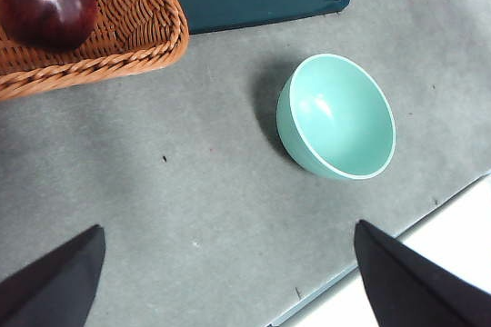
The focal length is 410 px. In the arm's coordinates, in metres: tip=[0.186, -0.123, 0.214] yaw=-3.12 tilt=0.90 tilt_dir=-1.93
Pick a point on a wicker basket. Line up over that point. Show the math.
Wicker basket: at (138, 34)
Where the gripper would land: (112, 296)
Error right in the image ≈ -0.010 m (measured parallel to the ground, though from here the point appears right of the landing spot)
Error up in the image ≈ 0.190 m
Image right, in the arm's axes = (cos(yaw), sin(yaw)) = (cos(-3.12), sin(-3.12)) = (-1.000, -0.022)
Image up, in the arm's axes = (-sin(yaw), cos(yaw)) = (0.022, -1.000)
Move = error right × image right + error up × image up = -0.010 × (-1.000, -0.022) + 0.190 × (0.022, -1.000) = (0.014, -0.190) m
Goal = tip + move = (0.186, -0.123) + (0.014, -0.190) = (0.200, -0.313) m
Distance to move = √(0.014² + (-0.190)²) = 0.191 m
Lined up already (within 0.02 m)? 0.191 ≥ 0.02, so no
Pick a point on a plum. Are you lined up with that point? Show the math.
Plum: at (48, 4)
Where the gripper would land: (112, 296)
Error right in the image ≈ -0.073 m
Error up in the image ≈ 0.164 m
Image right, in the arm's axes = (cos(yaw), sin(yaw)) = (cos(-3.12), sin(-3.12)) = (-1.000, -0.022)
Image up, in the arm's axes = (-sin(yaw), cos(yaw)) = (0.022, -1.000)
Move = error right × image right + error up × image up = -0.073 × (-1.000, -0.022) + 0.164 × (0.022, -1.000) = (0.077, -0.162) m
Goal = tip + move = (0.186, -0.123) + (0.077, -0.162) = (0.263, -0.285) m
Distance to move = √(0.077² + (-0.162)²) = 0.179 m
Lined up (within 0.02 m)? 0.179 ≥ 0.02, so no
